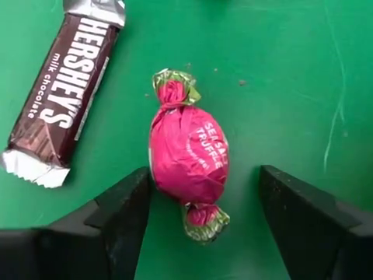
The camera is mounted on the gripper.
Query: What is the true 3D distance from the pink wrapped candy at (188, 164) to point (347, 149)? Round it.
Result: approximately 7 cm
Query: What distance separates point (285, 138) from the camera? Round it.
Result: approximately 11 cm
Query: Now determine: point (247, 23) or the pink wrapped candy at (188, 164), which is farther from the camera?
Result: point (247, 23)
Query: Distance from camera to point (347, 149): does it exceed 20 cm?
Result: no
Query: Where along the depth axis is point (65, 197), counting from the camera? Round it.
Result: approximately 11 cm
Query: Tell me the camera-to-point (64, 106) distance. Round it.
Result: approximately 10 cm
